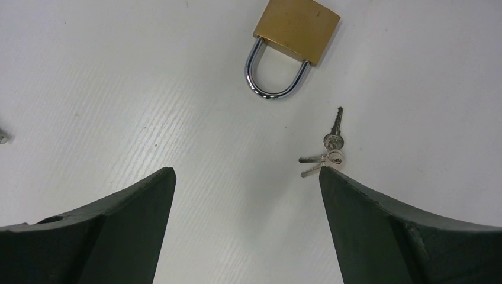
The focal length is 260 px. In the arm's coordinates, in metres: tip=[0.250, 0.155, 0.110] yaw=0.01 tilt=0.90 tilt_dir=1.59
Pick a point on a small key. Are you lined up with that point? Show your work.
Small key: at (333, 140)
Spot straight below the gripper: (249, 161)
Gap right in the picture ~ 0.082 m
Gap up in the picture ~ 0.021 m
Picture right, in the arm's axes = (cos(yaw), sin(yaw)) = (cos(0.01), sin(0.01)) = (1.000, 0.010)
Picture up, in the arm's axes = (-sin(yaw), cos(yaw)) = (-0.010, 1.000)
Move = gap right * picture right + gap up * picture up = 0.082 * (1.000, 0.010) + 0.021 * (-0.010, 1.000) = (0.082, 0.022) m
Target = tip + move = (0.250, 0.155) + (0.082, 0.022) = (0.332, 0.177) m
Distance to move = sqrt(0.082**2 + 0.022**2) = 0.085 m
Lined up (within 0.02 m)? 0.085 >= 0.02, so no
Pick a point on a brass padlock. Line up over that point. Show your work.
Brass padlock: at (297, 25)
Spot straight below the gripper: (249, 161)
Gap right in the picture ~ 0.044 m
Gap up in the picture ~ 0.127 m
Picture right, in the arm's axes = (cos(yaw), sin(yaw)) = (cos(0.01), sin(0.01)) = (1.000, 0.010)
Picture up, in the arm's axes = (-sin(yaw), cos(yaw)) = (-0.010, 1.000)
Move = gap right * picture right + gap up * picture up = 0.044 * (1.000, 0.010) + 0.127 * (-0.010, 1.000) = (0.043, 0.127) m
Target = tip + move = (0.250, 0.155) + (0.043, 0.127) = (0.293, 0.282) m
Distance to move = sqrt(0.043**2 + 0.127**2) = 0.134 m
Lined up already (within 0.02 m)? 0.134 >= 0.02, so no
